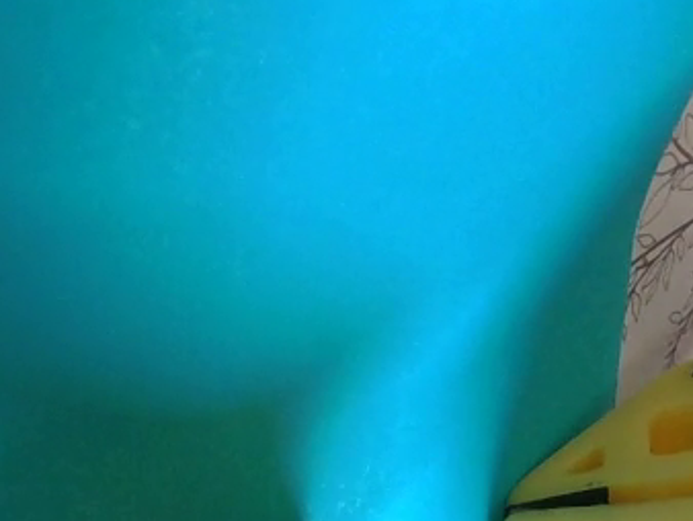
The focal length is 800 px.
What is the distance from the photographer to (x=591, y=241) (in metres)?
0.112

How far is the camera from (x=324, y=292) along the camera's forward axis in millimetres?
79

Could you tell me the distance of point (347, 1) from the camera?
6.9 centimetres

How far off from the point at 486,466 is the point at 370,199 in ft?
0.164

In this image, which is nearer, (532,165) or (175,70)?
(175,70)

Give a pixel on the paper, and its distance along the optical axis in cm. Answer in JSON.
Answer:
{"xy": [300, 171], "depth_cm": 7.2}

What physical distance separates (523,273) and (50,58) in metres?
0.066

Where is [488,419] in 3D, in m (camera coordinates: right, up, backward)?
(0.019, -0.021, -0.108)

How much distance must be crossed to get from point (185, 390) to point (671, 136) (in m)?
0.084

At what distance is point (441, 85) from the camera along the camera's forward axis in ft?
0.266

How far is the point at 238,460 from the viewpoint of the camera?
78mm

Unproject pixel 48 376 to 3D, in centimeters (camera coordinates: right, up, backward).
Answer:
(-2.3, -0.9, -6.1)

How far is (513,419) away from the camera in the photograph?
113mm

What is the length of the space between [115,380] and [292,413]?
0.86 inches

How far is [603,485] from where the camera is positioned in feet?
0.370

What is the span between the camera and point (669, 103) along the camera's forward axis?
11.5 centimetres

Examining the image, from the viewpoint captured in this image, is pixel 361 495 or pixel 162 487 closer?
pixel 162 487
